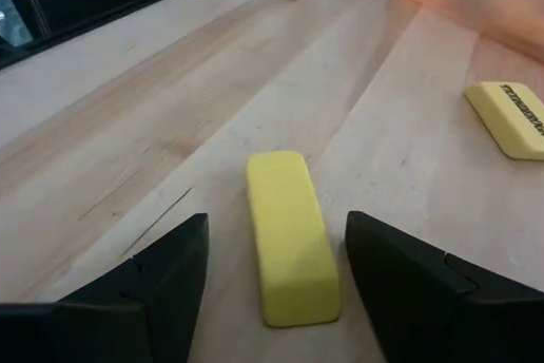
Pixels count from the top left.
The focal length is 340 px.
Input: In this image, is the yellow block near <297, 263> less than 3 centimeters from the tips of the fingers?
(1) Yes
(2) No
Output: 1
